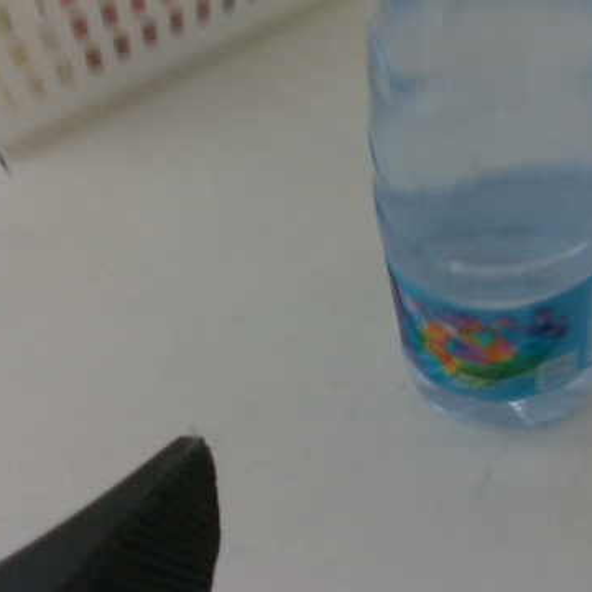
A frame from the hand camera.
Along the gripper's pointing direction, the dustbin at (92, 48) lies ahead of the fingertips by 0.288 meters.
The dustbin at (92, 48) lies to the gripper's left.
